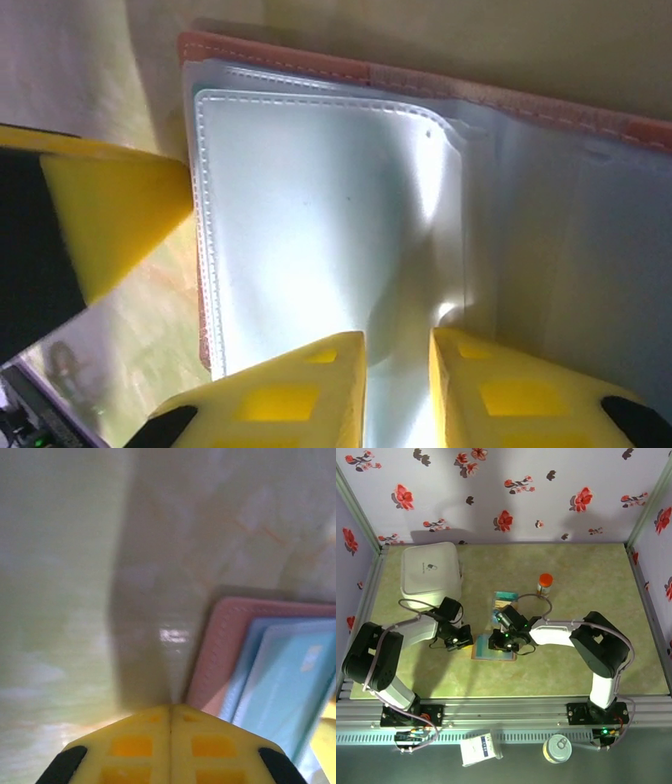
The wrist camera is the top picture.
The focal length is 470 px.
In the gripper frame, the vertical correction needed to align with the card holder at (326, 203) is 2.5 cm up.
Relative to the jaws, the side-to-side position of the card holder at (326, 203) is 1.5 cm left.
